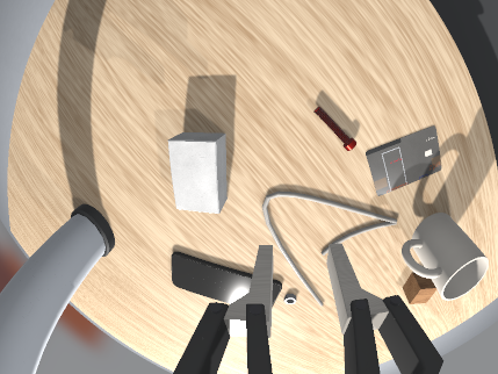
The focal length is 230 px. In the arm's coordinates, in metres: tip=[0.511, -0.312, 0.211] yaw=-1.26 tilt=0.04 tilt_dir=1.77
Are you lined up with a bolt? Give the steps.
Bolt: at (336, 129)
Where the gripper would land: (296, 172)
Offset right in the image ≈ 0.035 m
Offset up in the image ≈ 0.046 m
Image right, in the arm's axes = (cos(yaw), sin(yaw)) = (cos(-1.26), sin(-1.26)) = (0.306, -0.952)
Image up, in the arm's axes = (-sin(yaw), cos(yaw)) = (0.952, 0.306)
Move = offset right × image right + offset up × image up = 0.035 × (0.306, -0.952) + 0.046 × (0.952, 0.306) = (0.055, -0.019) m
Goal = tip + move = (0.511, -0.312) + (0.055, -0.019) = (0.566, -0.331) m
Length of the move = √(0.055² + (-0.019)²) = 0.058 m
Lined up (within 0.02 m)? 0.058 ≥ 0.02, so no
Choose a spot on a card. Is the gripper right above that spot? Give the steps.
Card: at (404, 160)
Where the gripper would land: (296, 172)
Offset right in the image ≈ 0.114 m
Offset up in the image ≈ 0.017 m
Image right, in the arm's axes = (cos(yaw), sin(yaw)) = (cos(-1.26), sin(-1.26)) = (0.306, -0.952)
Image up, in the arm's axes = (-sin(yaw), cos(yaw)) = (0.952, 0.306)
Move = offset right × image right + offset up × image up = 0.114 × (0.306, -0.952) + 0.017 × (0.952, 0.306) = (0.051, -0.103) m
Goal = tip + move = (0.511, -0.312) + (0.051, -0.103) = (0.562, -0.415) m
Length of the move = √(0.051² + (-0.103)²) = 0.115 m
Lined up (within 0.02 m)? 0.115 ≥ 0.02, so no
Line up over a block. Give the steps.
Block: at (199, 171)
Where the gripper would land: (296, 172)
Offset right in the image ≈ -0.086 m
Offset up in the image ≈ 0.014 m
Image right, in the arm's axes = (cos(yaw), sin(yaw)) = (cos(-1.26), sin(-1.26)) = (0.306, -0.952)
Image up, in the arm's axes = (-sin(yaw), cos(yaw)) = (0.952, 0.306)
Move = offset right × image right + offset up × image up = -0.086 × (0.306, -0.952) + 0.014 × (0.952, 0.306) = (-0.013, 0.086) m
Goal = tip + move = (0.511, -0.312) + (-0.013, 0.086) = (0.498, -0.226) m
Length of the move = √((-0.013)² + 0.086²) = 0.087 m
Lined up to begin with (within 0.02 m)? 0.087 ≥ 0.02, so no
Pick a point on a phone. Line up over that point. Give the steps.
Phone: at (213, 279)
Where the gripper would land: (296, 172)
Offset right in the image ≈ -0.110 m
Offset up in the image ≈ -0.153 m
Image right, in the arm's axes = (cos(yaw), sin(yaw)) = (cos(-1.26), sin(-1.26)) = (0.306, -0.952)
Image up, in the arm's axes = (-sin(yaw), cos(yaw)) = (0.952, 0.306)
Move = offset right × image right + offset up × image up = -0.110 × (0.306, -0.952) + (-0.153) × (0.952, 0.306) = (-0.179, 0.058) m
Goal = tip + move = (0.511, -0.312) + (-0.179, 0.058) = (0.332, -0.254) m
Length of the move = √((-0.179)² + 0.058²) = 0.188 m
Lined up to begin with (within 0.02 m)? 0.188 ≥ 0.02, so no
